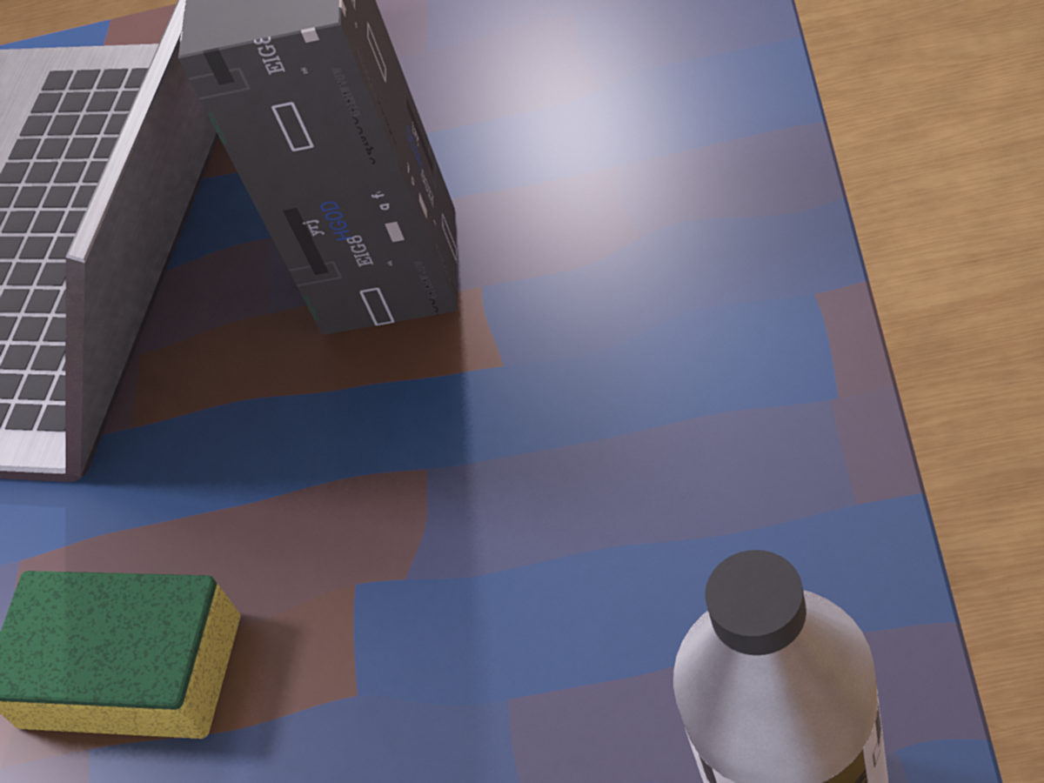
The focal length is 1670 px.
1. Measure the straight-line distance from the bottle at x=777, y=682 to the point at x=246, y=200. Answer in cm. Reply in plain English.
roughly 51.8 centimeters
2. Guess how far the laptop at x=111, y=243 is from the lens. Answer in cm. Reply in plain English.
About 72.9 centimeters.
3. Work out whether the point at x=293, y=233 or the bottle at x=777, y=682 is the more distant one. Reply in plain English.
The point at x=293, y=233, it's more distant.
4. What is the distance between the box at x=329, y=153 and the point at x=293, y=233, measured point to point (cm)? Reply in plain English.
roughly 5.8 centimeters
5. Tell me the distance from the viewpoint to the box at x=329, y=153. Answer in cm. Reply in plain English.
76.1 centimeters or so.
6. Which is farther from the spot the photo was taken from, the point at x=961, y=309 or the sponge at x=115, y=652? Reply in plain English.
The point at x=961, y=309 is further.
